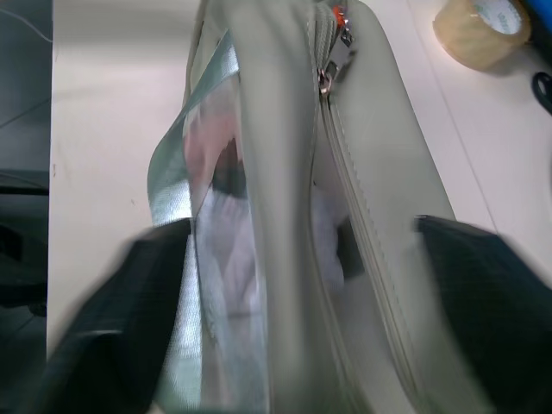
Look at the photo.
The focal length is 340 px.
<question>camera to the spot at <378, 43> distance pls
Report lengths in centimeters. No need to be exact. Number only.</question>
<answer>13</answer>
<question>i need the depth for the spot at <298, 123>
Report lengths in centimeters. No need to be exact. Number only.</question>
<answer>9</answer>
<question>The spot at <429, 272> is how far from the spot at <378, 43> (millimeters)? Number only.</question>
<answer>91</answer>
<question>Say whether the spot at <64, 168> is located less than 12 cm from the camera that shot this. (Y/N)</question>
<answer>N</answer>
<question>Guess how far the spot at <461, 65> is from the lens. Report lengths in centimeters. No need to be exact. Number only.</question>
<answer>42</answer>
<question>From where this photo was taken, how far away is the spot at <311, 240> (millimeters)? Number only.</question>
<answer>87</answer>
